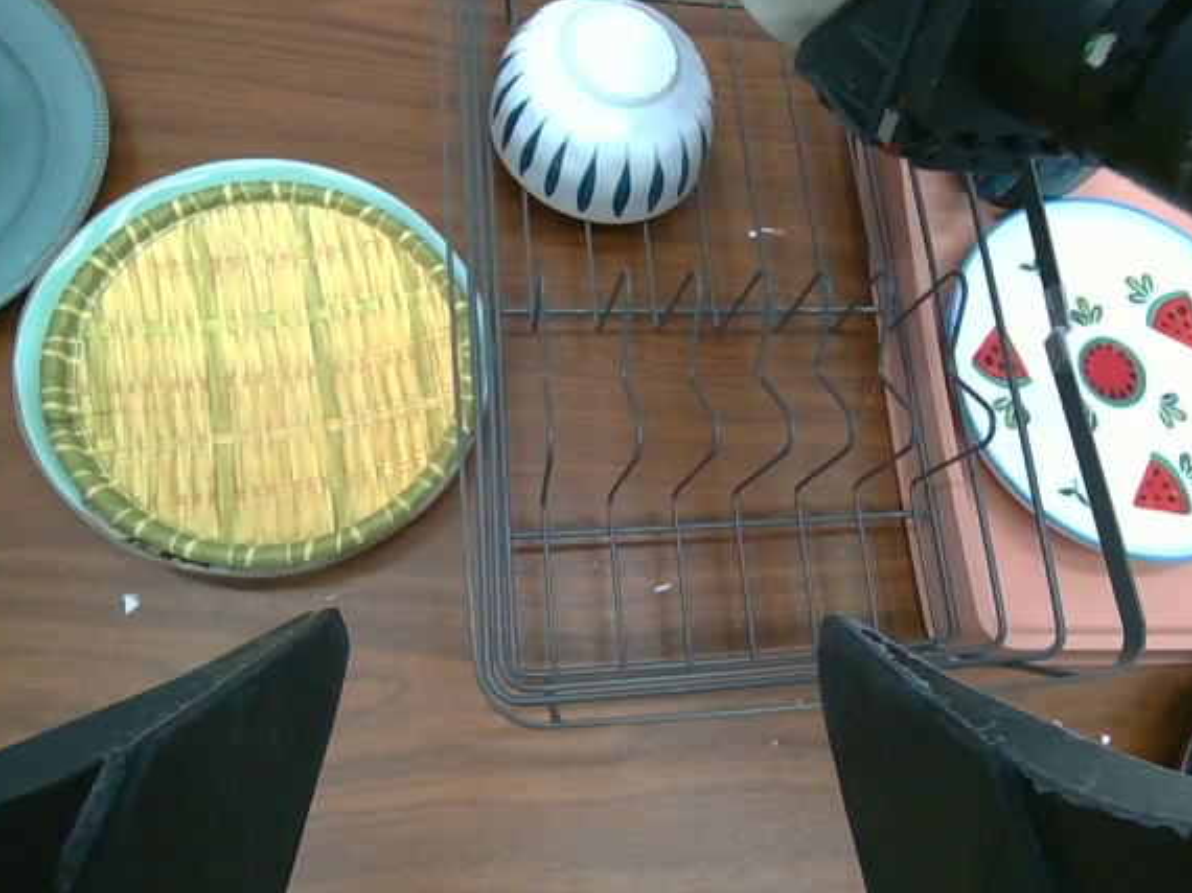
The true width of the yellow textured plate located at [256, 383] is 174 millimetres.
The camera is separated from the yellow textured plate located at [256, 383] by 360 millimetres.
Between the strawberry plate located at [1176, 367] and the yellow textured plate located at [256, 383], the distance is 476 millimetres.
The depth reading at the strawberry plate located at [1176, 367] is 445 millimetres.
